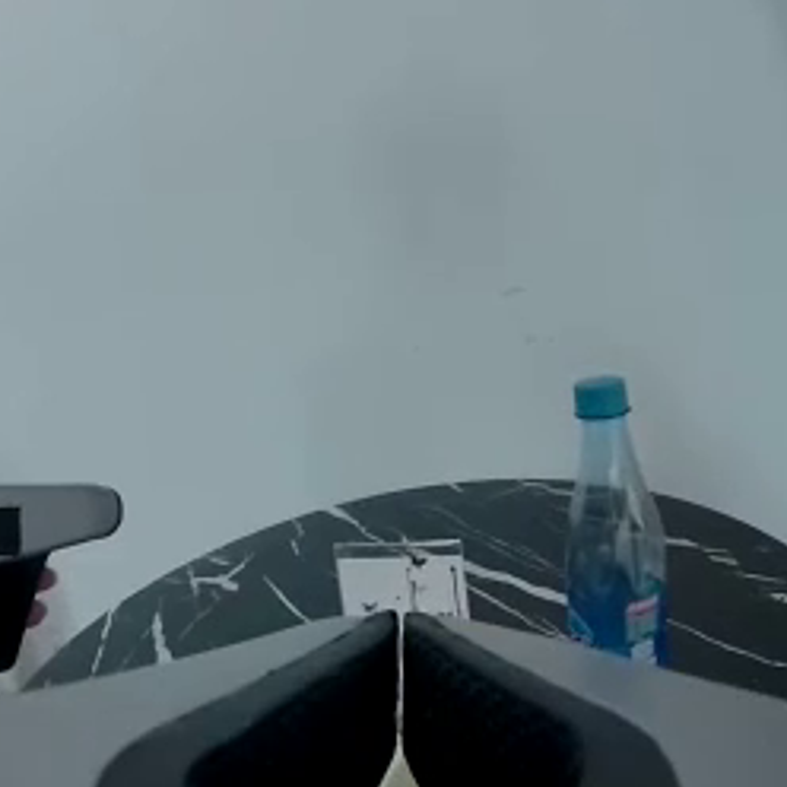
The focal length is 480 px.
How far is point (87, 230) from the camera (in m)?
0.78
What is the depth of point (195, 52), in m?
0.69
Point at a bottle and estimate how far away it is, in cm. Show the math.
Pixel: (607, 528)
Edge pixels: (569, 518), (658, 518)
Span in pixels = 658 - 569 = 89 px
True span ≈ 5.3 cm
Distance = focal length · true span / span in pixels = 480 · 5.3 / 89 = 28.6 cm
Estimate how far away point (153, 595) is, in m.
0.56
